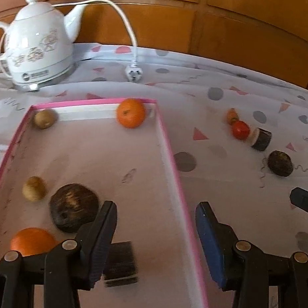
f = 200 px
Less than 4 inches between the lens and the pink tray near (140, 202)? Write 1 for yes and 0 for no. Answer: 0
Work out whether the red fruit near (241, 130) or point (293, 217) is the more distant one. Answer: red fruit near (241, 130)
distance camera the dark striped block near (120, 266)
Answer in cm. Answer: 13.8
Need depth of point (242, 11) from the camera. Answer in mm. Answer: 363
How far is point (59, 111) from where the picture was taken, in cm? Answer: 26.8
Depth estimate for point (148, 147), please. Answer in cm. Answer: 25.4
